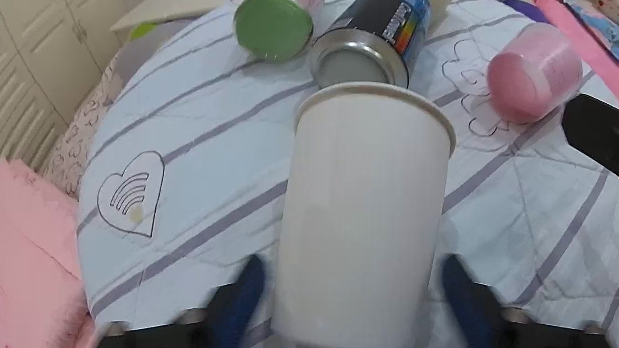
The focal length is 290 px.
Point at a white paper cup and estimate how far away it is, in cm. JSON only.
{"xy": [363, 221], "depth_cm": 8.8}
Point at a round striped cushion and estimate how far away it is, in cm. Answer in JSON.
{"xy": [208, 137], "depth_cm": 17.4}
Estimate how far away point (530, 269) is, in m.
0.13
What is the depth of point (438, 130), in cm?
10.3
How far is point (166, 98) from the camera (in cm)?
19.8
